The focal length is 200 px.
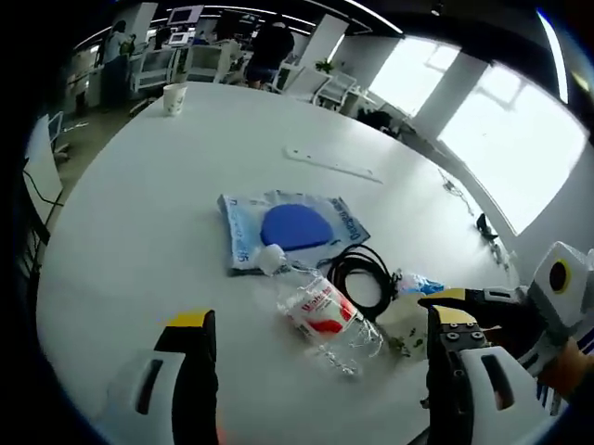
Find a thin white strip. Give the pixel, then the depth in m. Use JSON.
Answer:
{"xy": [331, 165], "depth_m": 0.472}

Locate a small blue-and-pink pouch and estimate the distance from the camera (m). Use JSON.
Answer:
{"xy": [415, 282], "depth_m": 0.284}

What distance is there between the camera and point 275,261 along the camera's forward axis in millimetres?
210

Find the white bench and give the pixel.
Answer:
[139, 213]

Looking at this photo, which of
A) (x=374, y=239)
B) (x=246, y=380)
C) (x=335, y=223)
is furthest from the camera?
(x=374, y=239)

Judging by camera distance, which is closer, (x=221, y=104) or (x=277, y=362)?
(x=277, y=362)

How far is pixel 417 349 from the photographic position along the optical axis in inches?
7.45

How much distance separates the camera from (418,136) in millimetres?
2215

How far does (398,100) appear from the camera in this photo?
2850 mm

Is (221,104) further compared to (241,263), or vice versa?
(221,104)

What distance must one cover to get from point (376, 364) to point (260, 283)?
0.18 metres

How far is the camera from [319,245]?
0.938 ft

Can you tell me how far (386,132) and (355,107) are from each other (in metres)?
0.78

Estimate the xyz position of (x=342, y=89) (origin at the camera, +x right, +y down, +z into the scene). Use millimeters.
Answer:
(429, -2233, 2573)

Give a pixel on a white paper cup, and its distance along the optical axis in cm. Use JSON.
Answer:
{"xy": [406, 324], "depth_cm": 20.0}

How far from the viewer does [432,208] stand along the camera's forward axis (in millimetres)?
624

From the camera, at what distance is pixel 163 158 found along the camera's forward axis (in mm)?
264

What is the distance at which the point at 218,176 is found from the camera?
11.57 inches

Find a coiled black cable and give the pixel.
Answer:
(364, 276)

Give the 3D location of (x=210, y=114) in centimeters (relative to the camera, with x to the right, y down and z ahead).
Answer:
(-29.3, -31.4, 41.9)

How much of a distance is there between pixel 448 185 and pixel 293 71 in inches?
104.70

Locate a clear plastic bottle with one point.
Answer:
(320,311)

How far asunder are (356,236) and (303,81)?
1.96 metres
